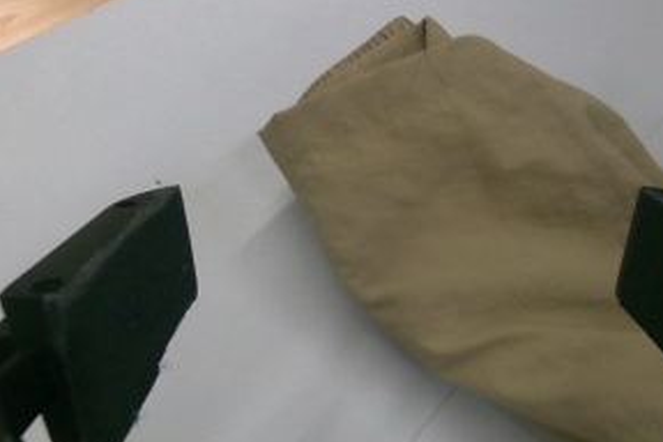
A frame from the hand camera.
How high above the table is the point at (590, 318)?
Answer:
about 35 millimeters
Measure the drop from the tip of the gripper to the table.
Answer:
about 114 millimeters
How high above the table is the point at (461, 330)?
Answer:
about 37 millimeters
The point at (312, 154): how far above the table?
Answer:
about 51 millimeters
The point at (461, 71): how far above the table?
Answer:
about 68 millimeters
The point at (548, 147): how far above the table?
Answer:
about 48 millimeters
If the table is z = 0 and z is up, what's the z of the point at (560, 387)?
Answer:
about 43 millimeters
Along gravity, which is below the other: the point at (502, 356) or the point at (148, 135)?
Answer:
the point at (148, 135)
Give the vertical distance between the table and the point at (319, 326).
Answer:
about 0 millimeters
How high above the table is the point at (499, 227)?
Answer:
about 35 millimeters
